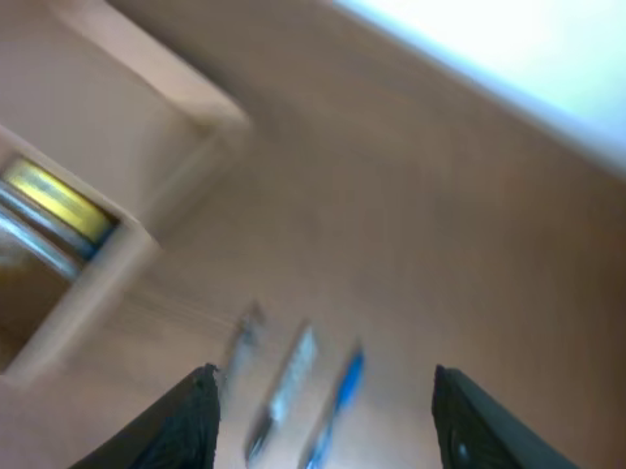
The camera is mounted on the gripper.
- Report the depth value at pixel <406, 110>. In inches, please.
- around 19.7 inches
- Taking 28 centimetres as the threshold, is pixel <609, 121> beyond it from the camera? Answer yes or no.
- yes
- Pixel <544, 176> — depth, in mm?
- around 543 millimetres
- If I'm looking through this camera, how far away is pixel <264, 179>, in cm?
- around 44.3 centimetres
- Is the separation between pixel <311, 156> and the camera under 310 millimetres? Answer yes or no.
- no
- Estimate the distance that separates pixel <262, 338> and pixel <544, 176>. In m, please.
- around 0.415 metres
